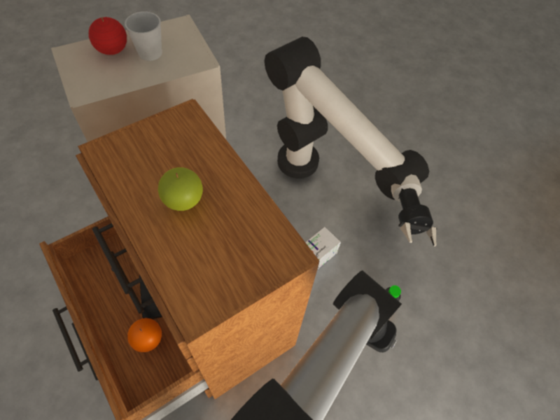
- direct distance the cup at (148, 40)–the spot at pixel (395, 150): 2.3 feet.
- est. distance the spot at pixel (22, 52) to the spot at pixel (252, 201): 4.8 feet.
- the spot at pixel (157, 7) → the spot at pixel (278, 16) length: 1.7 feet.
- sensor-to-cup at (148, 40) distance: 3.2 feet.
